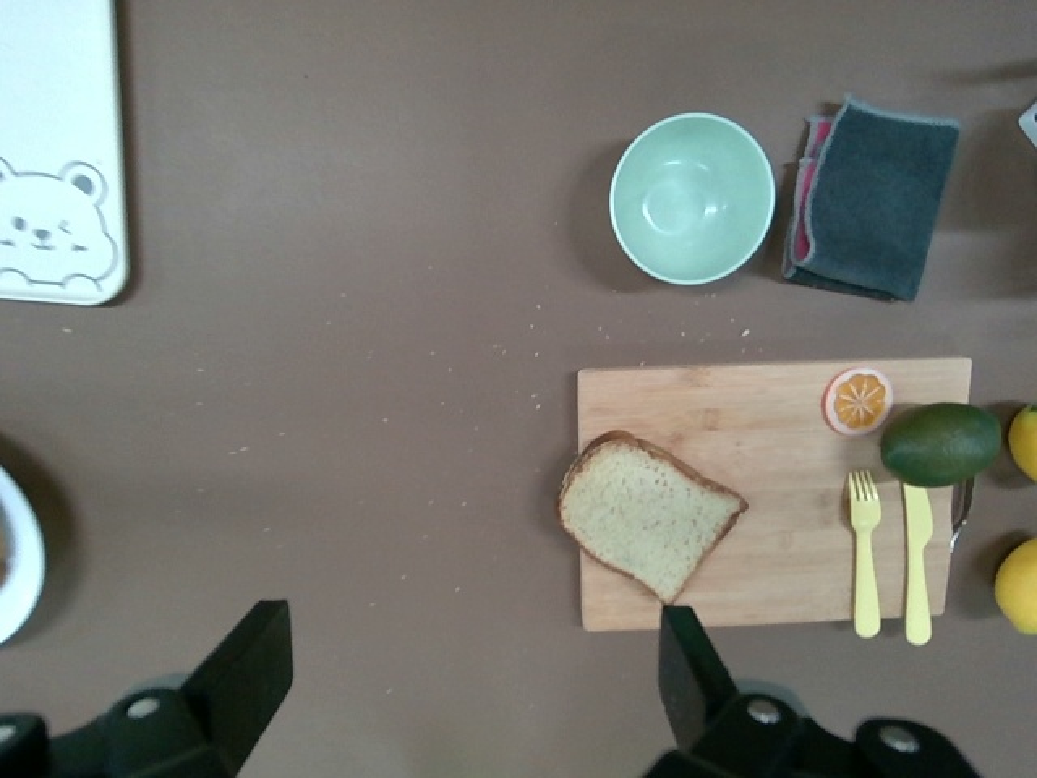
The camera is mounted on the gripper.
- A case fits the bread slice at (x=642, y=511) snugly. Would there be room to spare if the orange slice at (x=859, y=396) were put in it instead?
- Yes
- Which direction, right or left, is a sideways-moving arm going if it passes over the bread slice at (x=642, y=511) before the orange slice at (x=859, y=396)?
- Right
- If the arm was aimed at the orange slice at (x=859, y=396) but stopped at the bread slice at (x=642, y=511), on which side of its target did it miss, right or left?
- Left
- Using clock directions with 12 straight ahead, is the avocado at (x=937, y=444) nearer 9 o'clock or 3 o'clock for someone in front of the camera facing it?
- 9 o'clock
